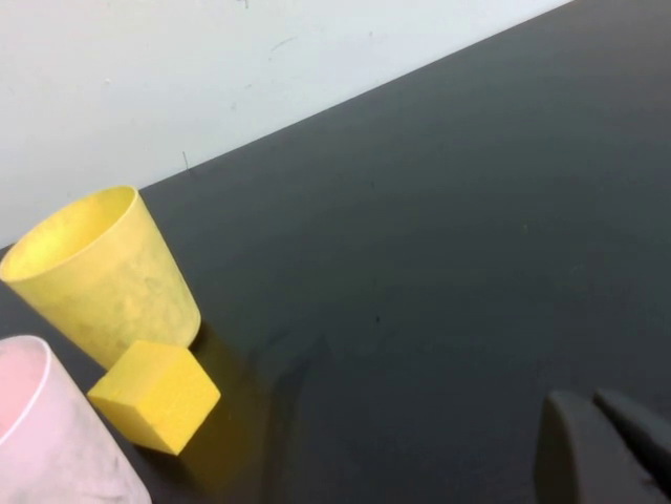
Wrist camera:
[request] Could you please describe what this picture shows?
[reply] A yellow cup, a pale pink cup and a yellow block sit close together at the left of a dark surface, with a white wall behind and a blurry dark gripper part at the lower right.
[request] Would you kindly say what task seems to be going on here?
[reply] The task isn't certain, but the robot may be about to pick up the block or move the cups.
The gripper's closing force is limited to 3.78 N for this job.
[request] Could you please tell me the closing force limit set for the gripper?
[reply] The gripper's closing force is limited to 3.78 N.
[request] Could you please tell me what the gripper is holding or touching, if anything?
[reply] Nothing that can be seen
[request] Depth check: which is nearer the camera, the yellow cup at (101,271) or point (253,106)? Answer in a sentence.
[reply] Of the yellow cup at (101,271) and point (253,106), the lower depth value goes to the yellow cup at (101,271).
